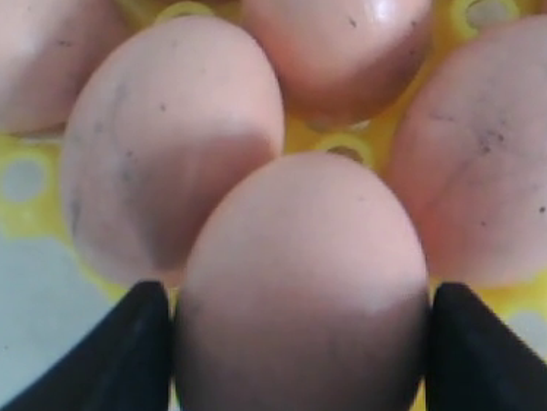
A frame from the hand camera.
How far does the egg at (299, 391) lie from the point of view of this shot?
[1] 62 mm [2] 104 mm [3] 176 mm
[2]
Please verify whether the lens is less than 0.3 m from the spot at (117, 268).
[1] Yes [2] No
[1]
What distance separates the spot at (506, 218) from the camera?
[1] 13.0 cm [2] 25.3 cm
[1]
